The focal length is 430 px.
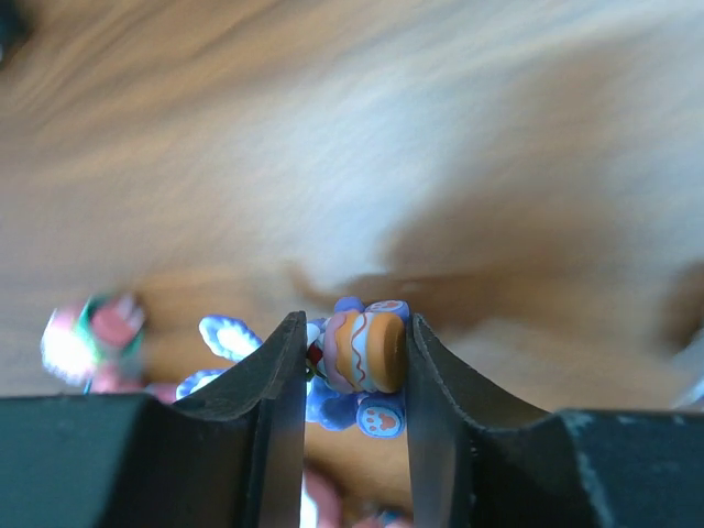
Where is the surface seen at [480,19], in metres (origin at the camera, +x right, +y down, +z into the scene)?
(0.035, -0.074, 0.126)

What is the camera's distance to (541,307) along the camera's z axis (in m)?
0.150

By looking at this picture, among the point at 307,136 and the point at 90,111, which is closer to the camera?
the point at 307,136

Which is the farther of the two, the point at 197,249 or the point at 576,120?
the point at 197,249

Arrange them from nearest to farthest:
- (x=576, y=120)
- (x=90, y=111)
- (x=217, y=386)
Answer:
(x=217, y=386)
(x=576, y=120)
(x=90, y=111)

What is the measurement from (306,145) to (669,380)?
0.151 meters

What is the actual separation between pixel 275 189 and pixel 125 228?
107 mm

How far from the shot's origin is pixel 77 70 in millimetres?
205

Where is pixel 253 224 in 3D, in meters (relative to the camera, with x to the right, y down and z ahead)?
(-0.048, -0.020, 0.193)

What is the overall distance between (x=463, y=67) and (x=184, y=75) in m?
0.117

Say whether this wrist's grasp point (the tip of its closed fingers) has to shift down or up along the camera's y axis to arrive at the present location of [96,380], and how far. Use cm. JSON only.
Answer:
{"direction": "down", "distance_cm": 4.8}

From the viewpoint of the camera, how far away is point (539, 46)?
0.400 ft

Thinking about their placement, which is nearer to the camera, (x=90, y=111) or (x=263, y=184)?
(x=263, y=184)

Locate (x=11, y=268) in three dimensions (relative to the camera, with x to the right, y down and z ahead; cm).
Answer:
(-25.2, -0.1, 30.8)

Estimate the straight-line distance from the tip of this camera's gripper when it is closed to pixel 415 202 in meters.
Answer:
0.048

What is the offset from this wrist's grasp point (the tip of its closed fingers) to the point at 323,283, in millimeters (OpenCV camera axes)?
(-15, -12, 39)

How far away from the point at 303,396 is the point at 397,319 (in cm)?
3.6

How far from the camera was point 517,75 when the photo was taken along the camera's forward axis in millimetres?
127

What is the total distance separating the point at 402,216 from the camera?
0.160 m

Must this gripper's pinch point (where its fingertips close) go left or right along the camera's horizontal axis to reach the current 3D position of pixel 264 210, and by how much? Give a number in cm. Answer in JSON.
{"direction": "left", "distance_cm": 4.0}

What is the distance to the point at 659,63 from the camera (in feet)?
0.367

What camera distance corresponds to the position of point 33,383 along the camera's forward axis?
369 millimetres

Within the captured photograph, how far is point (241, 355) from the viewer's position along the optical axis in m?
0.177

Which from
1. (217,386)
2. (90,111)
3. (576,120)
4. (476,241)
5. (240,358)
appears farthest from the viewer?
(90,111)

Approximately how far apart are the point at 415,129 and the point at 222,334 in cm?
11.0

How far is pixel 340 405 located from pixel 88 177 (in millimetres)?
191

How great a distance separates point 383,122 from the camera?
150mm
